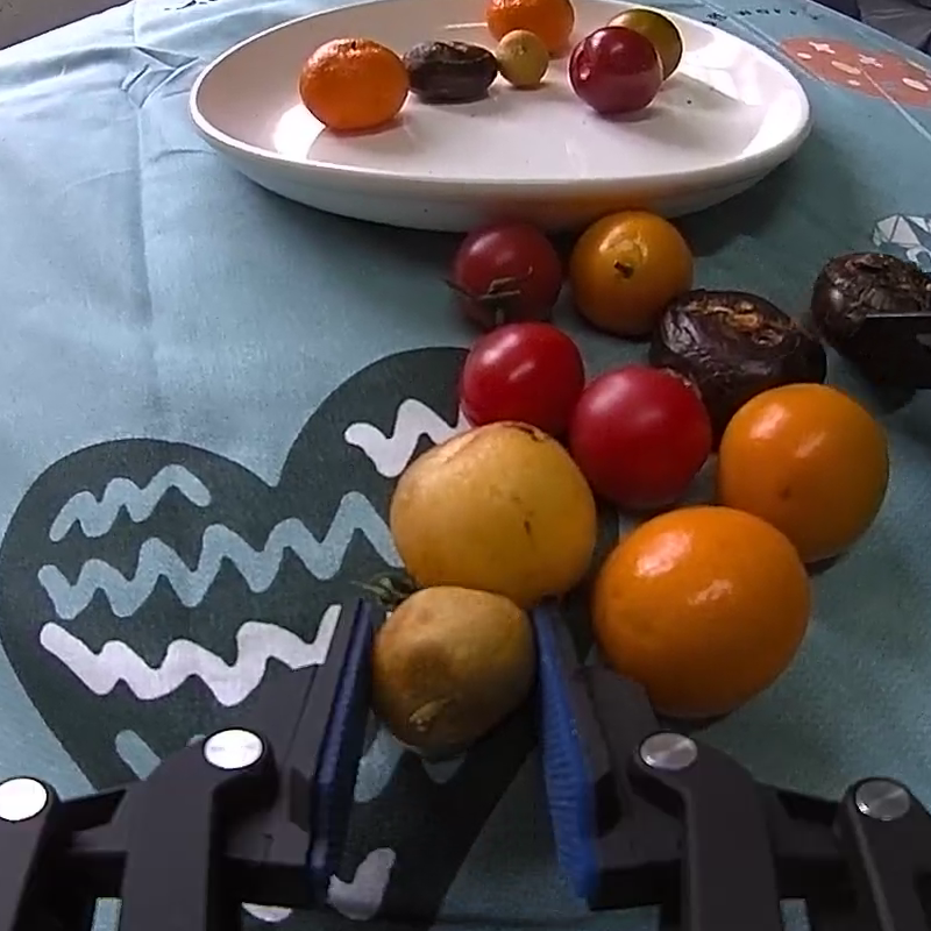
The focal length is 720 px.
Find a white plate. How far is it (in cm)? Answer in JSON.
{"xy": [514, 154], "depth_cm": 25.6}
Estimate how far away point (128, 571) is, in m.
0.145
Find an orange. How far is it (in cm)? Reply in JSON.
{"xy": [702, 601], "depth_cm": 10.8}
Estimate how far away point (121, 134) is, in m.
0.294
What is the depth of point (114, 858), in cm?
6.2
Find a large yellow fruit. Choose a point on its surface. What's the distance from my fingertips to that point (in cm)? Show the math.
Where the fingertips would meet: at (445, 620), depth ≈ 13.1 cm
Large yellow fruit: at (495, 511), depth ≈ 12.0 cm
Forward = object depth − fingertip depth = 12.0 − 13.1 = -1.1 cm
Right of the fingertips ≈ 0.8 cm
Down from the fingertips ≈ -2.2 cm
Straight-line distance = √(forward² + right² + down²) = √((-1.1)² + 0.8² + (-2.2)²) = 2.6 cm
